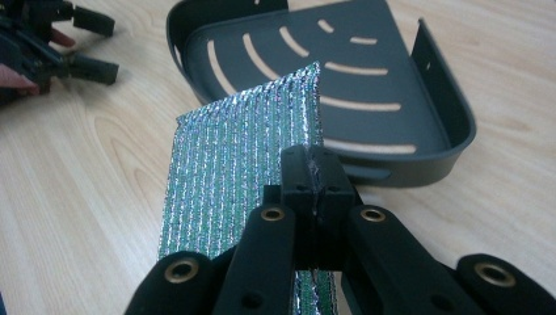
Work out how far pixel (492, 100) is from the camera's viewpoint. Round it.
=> The camera is 22 centimeters from pixel (492, 100).
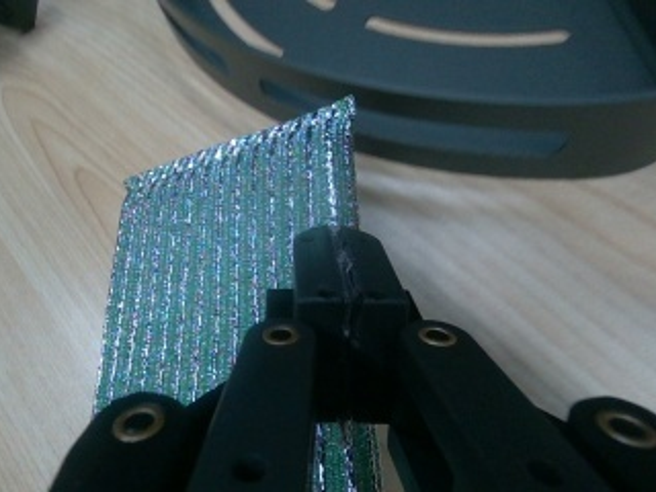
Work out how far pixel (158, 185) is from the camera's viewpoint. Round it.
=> The camera is 17 centimeters from pixel (158, 185).
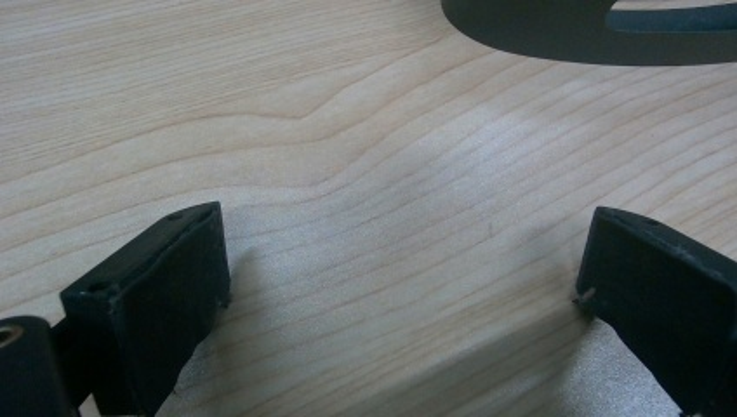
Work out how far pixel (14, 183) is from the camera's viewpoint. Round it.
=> The camera is 11 centimeters from pixel (14, 183).
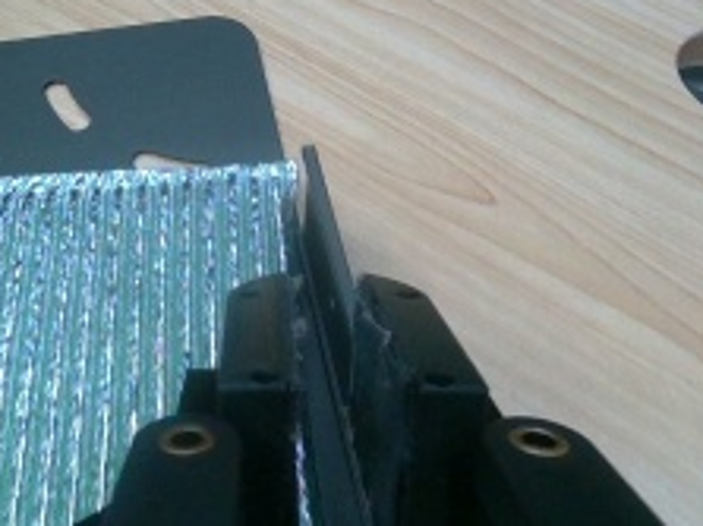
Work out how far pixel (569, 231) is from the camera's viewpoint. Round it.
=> The camera is 21 centimeters from pixel (569, 231).
